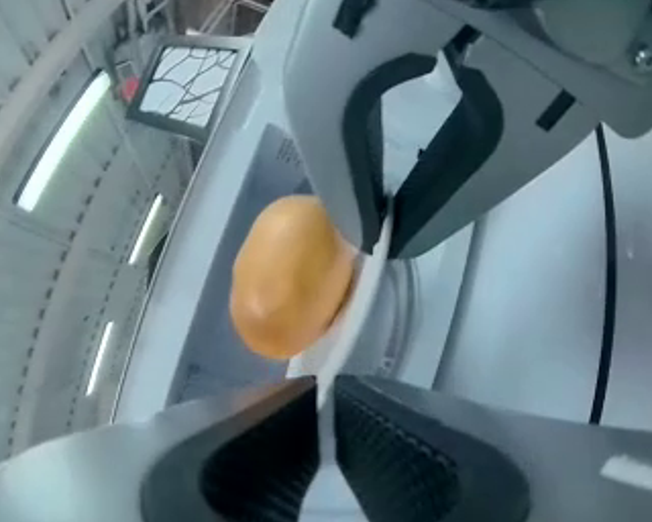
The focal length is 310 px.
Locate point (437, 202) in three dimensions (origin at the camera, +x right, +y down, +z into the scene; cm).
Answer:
(4.2, -2.1, 11.0)

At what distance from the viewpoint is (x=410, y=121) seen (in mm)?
230

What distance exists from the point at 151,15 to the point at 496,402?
332.3 centimetres

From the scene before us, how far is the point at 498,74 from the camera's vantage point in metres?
0.07

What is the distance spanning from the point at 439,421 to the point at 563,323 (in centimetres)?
17.0

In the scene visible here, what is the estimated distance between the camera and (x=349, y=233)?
0.13 m

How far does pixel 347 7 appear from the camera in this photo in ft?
0.20

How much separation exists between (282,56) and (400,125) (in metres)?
0.11

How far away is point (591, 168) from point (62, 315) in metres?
4.52

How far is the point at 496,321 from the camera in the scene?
0.766 ft

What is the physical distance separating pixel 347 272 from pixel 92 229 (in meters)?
4.33

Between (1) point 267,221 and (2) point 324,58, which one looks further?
(1) point 267,221

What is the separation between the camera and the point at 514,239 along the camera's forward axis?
0.24 metres

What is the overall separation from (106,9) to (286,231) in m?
2.86

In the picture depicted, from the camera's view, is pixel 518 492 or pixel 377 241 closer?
pixel 518 492

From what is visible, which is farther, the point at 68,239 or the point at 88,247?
the point at 88,247

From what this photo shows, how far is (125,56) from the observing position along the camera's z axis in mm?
2216

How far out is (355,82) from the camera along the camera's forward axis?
0.245ft

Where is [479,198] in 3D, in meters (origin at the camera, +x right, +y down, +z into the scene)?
(0.055, -0.022, 0.102)

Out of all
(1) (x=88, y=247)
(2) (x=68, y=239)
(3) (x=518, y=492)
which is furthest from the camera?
(1) (x=88, y=247)

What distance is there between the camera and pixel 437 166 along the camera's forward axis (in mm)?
111

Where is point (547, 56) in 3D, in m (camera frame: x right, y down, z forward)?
(0.055, -0.050, 0.056)

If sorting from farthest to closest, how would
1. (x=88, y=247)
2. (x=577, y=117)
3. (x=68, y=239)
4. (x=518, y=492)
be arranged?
(x=88, y=247) → (x=68, y=239) → (x=577, y=117) → (x=518, y=492)
